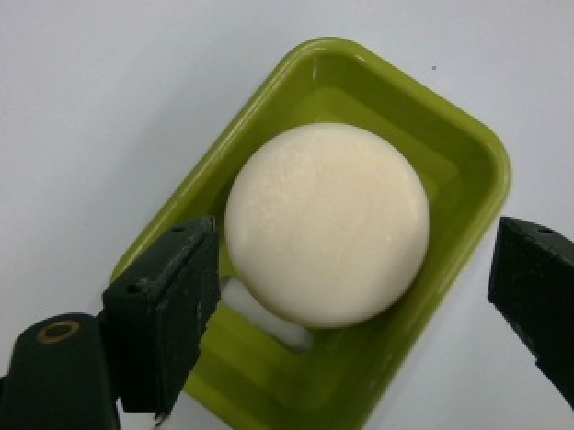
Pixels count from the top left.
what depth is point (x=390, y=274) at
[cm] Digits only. 11.7
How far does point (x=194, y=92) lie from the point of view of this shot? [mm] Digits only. 186
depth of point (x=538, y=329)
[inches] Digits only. 3.0
